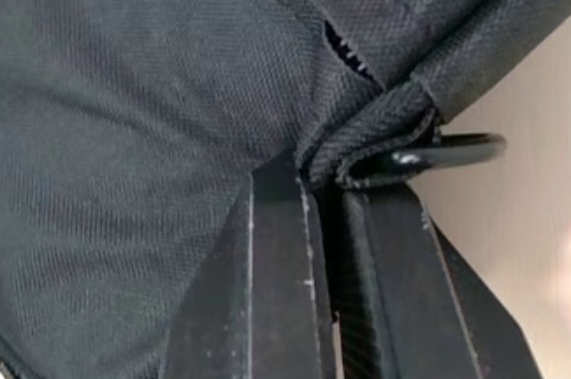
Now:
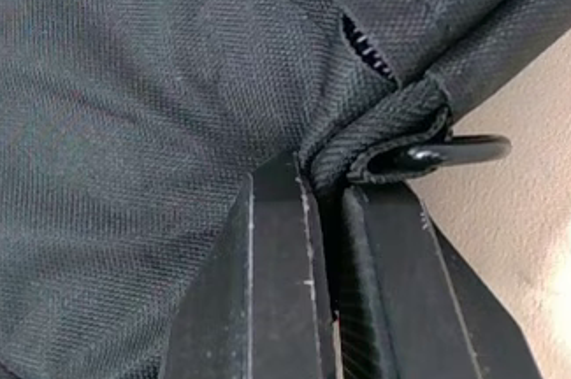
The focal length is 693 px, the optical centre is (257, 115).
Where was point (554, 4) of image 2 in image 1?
moved
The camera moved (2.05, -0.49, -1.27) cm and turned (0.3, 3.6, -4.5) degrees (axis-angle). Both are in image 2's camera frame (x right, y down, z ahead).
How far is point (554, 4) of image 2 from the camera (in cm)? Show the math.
In image 1: it moved, so can't triangulate
Estimated depth ≈ 8.7 cm
